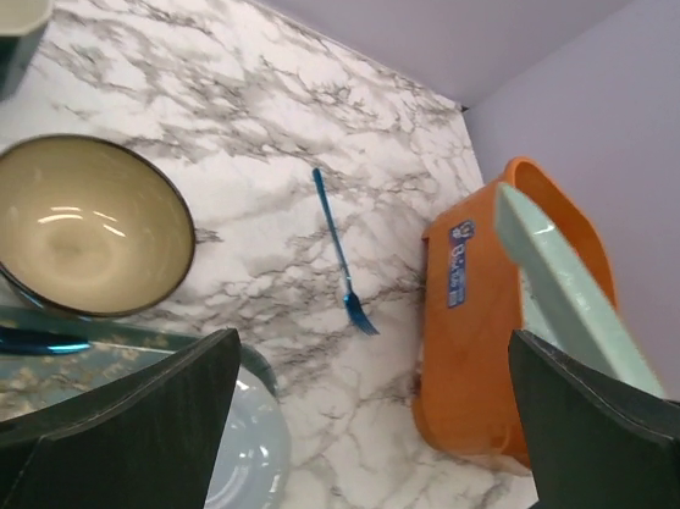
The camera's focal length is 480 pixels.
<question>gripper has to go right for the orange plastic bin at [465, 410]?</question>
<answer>yes</answer>
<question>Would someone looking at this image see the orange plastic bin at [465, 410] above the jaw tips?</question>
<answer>no</answer>
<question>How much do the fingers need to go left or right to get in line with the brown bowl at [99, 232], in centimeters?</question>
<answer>21.8 cm to the left</answer>
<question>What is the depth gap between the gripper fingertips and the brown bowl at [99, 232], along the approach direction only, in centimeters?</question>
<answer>approx. 17.9 cm</answer>
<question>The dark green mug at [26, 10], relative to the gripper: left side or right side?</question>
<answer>left</answer>
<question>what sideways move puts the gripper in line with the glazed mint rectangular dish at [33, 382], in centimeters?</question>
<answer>23.0 cm to the left</answer>
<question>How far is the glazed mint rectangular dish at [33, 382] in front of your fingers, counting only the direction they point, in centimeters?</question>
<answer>approx. 6.7 cm</answer>
